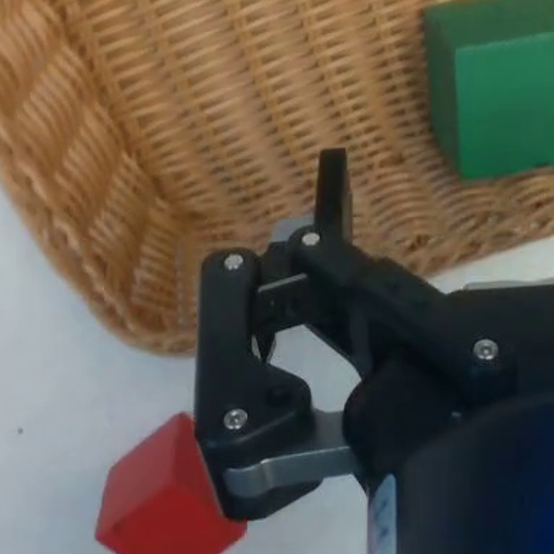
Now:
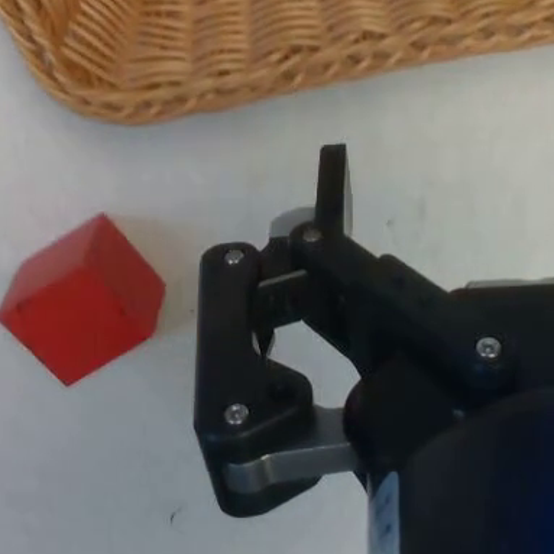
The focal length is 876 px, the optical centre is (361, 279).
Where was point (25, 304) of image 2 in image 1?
[120, 523]
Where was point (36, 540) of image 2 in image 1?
out of view
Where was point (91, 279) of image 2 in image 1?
[182, 494]
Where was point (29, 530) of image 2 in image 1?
out of view
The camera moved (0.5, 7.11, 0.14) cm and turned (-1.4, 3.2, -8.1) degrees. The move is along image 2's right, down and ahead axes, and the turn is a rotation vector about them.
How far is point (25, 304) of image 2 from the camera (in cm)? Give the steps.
In image 1: (120, 523)
Lens distortion: small
Without the rotation = (120, 523) rotated by (1.4, -3.2, 8.1) degrees = (37, 464)
Shift in y = 464 - 304 = 160 px
Pixels from centre = 464 - 279 = 185 px
Depth = (focal length * move down - pixels from centre * move ahead) / shift = (876 * 7.11 - 185 * 0.14) / 160 = (6228.36 - 25.9) / 160 = 6202.46 / 160 = 38.8 cm
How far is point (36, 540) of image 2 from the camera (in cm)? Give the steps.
In image 1: out of view, so can't triangulate
Depth ~ 52.3 cm
